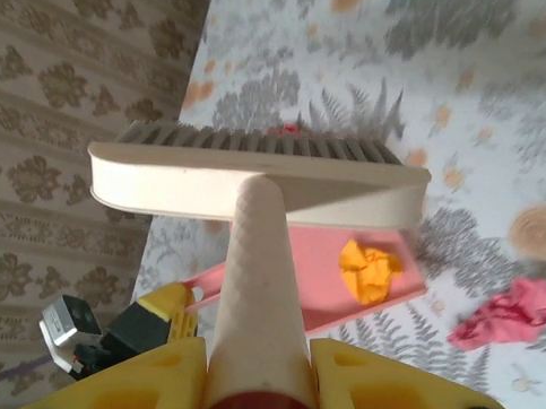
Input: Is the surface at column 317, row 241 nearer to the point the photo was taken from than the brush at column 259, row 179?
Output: No
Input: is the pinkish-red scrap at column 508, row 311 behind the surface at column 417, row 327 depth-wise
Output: No
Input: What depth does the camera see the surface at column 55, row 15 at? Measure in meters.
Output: Its depth is about 0.597 meters.
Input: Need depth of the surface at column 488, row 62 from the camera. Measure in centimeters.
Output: 37.0 centimeters.
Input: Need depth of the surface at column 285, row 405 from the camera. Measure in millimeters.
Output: Close to 75 millimeters.
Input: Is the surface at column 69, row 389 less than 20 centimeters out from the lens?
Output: Yes
